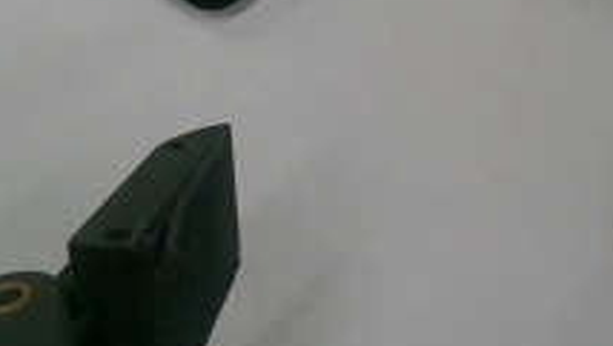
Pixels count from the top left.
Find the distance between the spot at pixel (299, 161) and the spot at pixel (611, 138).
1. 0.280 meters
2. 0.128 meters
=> 2
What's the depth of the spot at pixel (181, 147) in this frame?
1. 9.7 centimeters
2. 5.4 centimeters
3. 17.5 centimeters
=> 1
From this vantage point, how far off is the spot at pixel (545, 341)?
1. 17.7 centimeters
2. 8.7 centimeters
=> 1
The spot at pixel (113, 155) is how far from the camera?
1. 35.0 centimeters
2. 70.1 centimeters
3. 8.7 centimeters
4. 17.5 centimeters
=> 4
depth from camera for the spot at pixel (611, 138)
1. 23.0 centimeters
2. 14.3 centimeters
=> 1
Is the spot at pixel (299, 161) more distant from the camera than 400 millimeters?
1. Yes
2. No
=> 2
